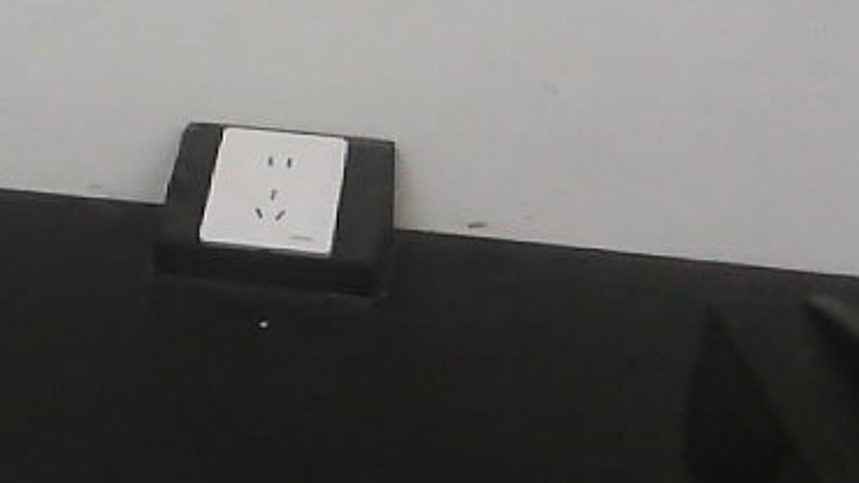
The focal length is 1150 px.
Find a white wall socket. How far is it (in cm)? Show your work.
Pixel: (275, 182)
Endpoints: (211, 184), (339, 197)
Apparent size = sqrt((339 - 211)^2 + (197 - 184)^2) = 129 px
Actual size ≈ 8.4 cm
Distance = focal length * actual size / apparent size = 1150 * 8.4 / 129 = 74.9 cm
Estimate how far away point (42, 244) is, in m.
0.773
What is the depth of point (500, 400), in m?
0.632
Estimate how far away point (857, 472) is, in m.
0.087
